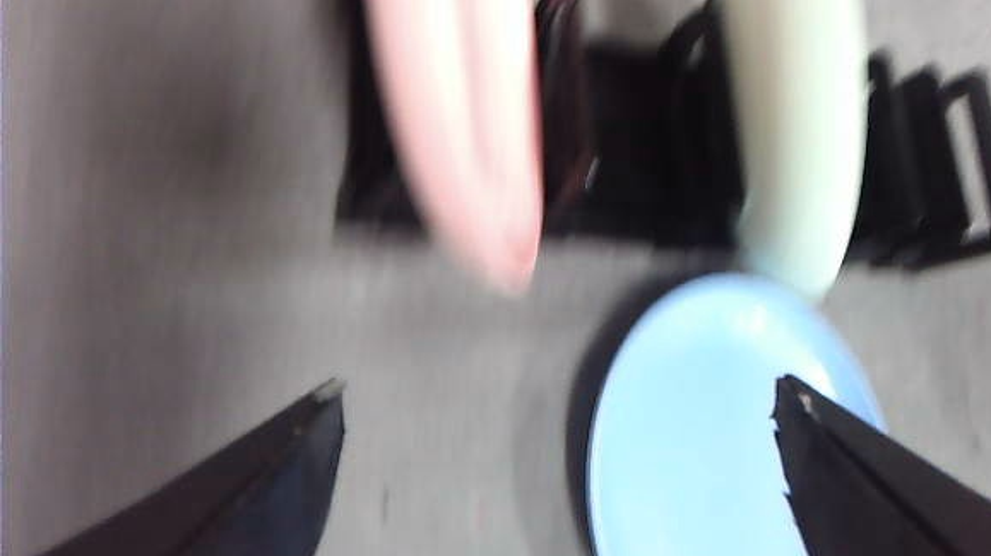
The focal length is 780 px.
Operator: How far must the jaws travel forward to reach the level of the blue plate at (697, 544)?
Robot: About 19.6 centimetres, forward only.
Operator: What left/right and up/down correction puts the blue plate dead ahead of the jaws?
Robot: 6.6 centimetres to the right and 21.3 centimetres down to line up with the blue plate.
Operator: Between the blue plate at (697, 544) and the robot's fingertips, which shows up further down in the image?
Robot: The blue plate at (697, 544) is further down in the image.
